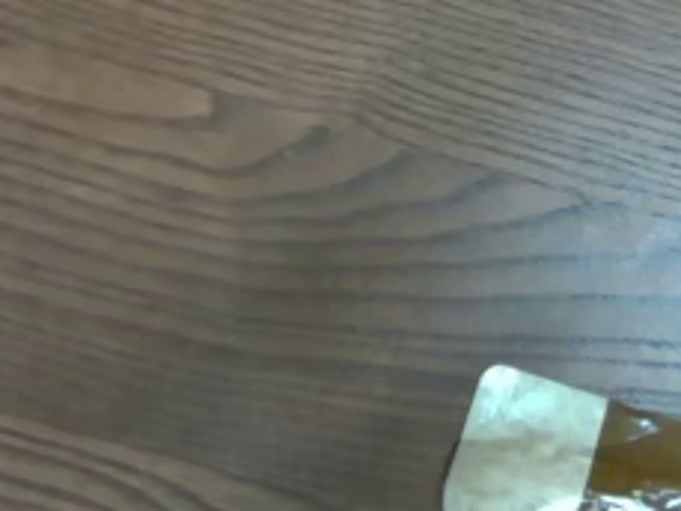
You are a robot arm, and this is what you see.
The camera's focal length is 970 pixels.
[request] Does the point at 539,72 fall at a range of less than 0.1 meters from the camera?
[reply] No
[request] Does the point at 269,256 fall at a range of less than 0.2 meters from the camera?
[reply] No
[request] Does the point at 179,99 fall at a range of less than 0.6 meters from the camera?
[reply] Yes
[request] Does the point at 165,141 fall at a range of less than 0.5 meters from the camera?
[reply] Yes
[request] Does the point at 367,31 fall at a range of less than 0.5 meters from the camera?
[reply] Yes
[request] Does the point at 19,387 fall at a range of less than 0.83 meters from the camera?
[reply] Yes
